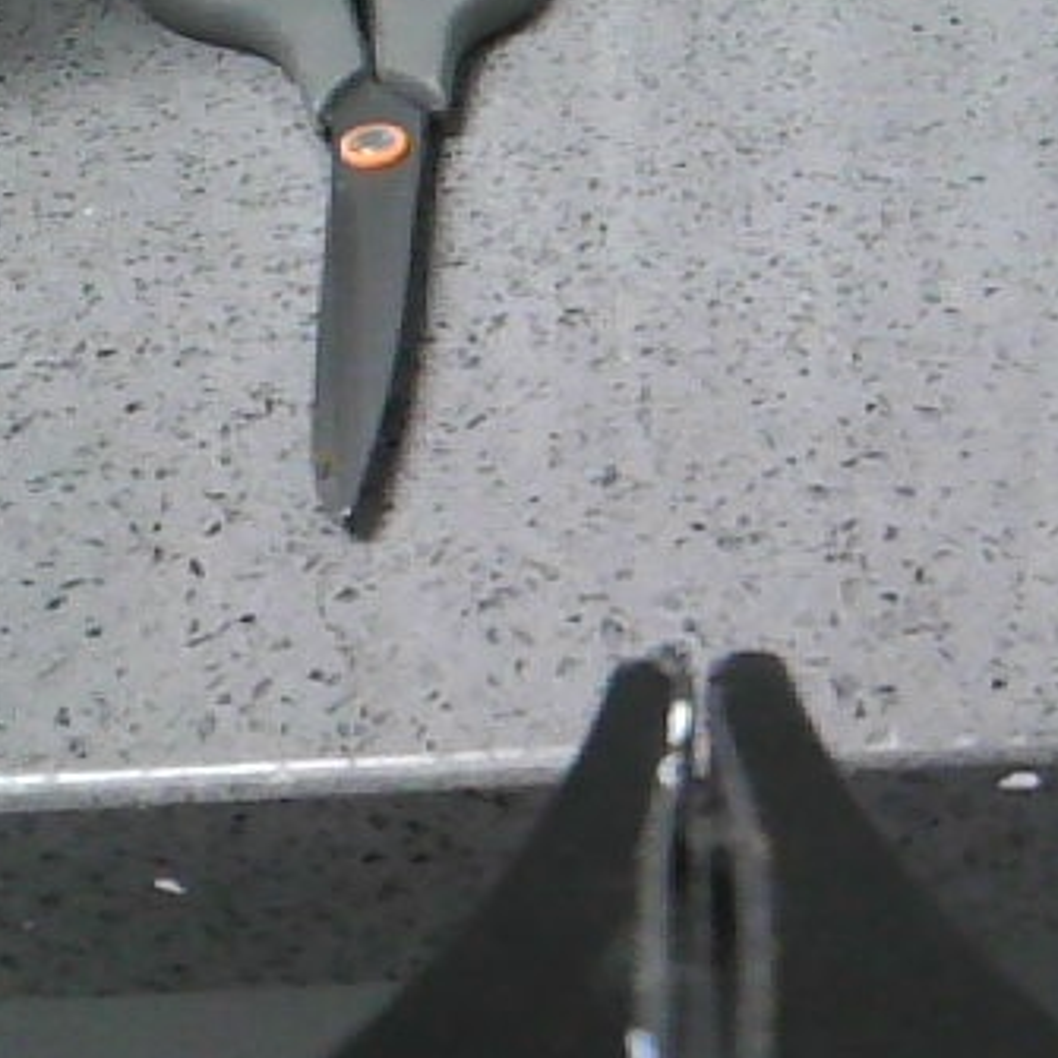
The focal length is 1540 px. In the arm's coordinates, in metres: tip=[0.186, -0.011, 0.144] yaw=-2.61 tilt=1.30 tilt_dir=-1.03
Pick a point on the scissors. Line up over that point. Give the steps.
Scissors: pixel (374, 64)
Where the gripper would land: (732, 1037)
Offset right in the picture ≈ -0.056 m
Offset up in the picture ≈ 0.177 m
Picture right, in the arm's axes = (cos(yaw), sin(yaw)) = (cos(-2.61), sin(-2.61)) = (-0.862, -0.507)
Picture up, in the arm's axes = (-sin(yaw), cos(yaw)) = (0.507, -0.862)
Move = offset right × picture right + offset up × picture up = -0.056 × (-0.862, -0.507) + 0.177 × (0.507, -0.862) = (0.138, -0.124) m
New position = tip + move = (0.186, -0.011) + (0.138, -0.124) = (0.324, -0.135) m
Length of the move = √(0.138² + (-0.124)²) = 0.186 m
Lined up to begin with (within 0.02 m)? 0.186 ≥ 0.02, so no
